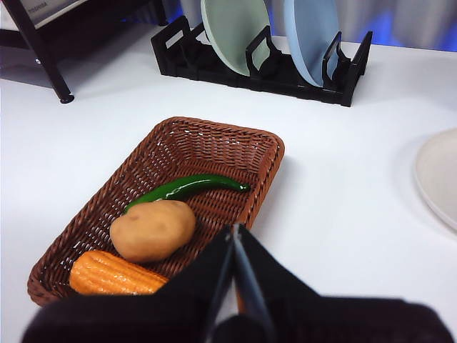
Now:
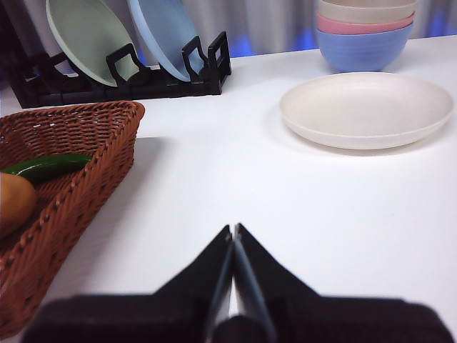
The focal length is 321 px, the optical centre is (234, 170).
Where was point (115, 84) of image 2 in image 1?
[248, 74]
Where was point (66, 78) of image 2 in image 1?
[199, 44]
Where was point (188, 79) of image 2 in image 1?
[321, 86]
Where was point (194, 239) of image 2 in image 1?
hidden
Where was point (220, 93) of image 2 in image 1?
[350, 104]
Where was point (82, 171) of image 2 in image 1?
hidden
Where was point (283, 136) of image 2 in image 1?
[410, 193]
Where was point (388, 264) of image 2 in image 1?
out of view
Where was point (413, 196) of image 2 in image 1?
out of view
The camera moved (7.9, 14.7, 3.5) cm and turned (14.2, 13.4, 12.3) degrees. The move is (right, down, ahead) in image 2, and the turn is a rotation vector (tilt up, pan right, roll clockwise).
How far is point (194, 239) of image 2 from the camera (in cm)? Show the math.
In image 1: hidden, so can't triangulate
Depth ≈ 28.4 cm
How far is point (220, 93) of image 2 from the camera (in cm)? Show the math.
In image 1: (350, 104)
Lens distortion: small
Without the rotation = (350, 104) rotated by (-14.2, -13.4, -12.3) degrees = (262, 172)
Parallax in y = 172 - 93 = 79 px
Pixels from centre = 172 - 170 = 2 px
Depth = (focal length * move down - pixels from centre * move ahead) / parallax = (321 * 14.7 - 2 * 3.5) / 79 = (4718.7 - 7) / 79 = 4711.7 / 79 = 59.6 cm
